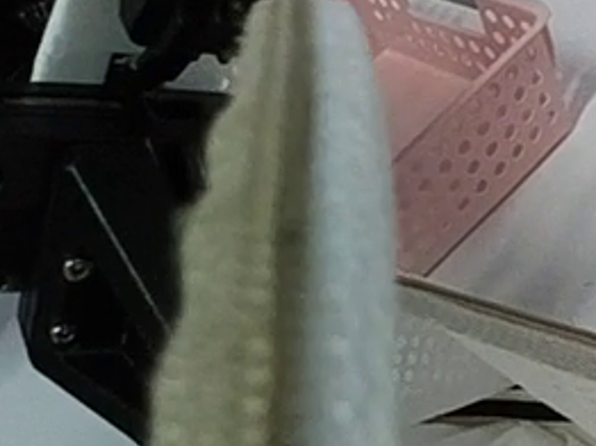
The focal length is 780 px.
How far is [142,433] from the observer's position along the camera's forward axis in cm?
16.6

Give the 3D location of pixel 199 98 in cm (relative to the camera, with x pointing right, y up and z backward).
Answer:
(-2.4, 3.0, -18.7)

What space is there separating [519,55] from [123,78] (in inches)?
10.27

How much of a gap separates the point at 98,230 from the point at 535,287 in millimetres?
280

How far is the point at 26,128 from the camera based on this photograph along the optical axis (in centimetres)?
16.3

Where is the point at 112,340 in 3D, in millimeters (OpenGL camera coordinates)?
(-45, -28, -185)

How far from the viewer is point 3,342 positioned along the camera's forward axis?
0.60m

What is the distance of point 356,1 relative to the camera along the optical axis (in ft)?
1.85

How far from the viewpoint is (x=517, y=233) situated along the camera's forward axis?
1.360 ft

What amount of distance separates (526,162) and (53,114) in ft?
1.05

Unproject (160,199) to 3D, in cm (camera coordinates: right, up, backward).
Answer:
(-3.0, 0.5, -16.7)

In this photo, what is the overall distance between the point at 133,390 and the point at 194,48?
0.257 feet

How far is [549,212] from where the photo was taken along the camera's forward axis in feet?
1.35

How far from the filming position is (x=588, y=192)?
40.9cm

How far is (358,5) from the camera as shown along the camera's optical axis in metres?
0.57

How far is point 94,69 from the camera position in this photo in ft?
0.59

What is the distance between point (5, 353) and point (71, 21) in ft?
1.55
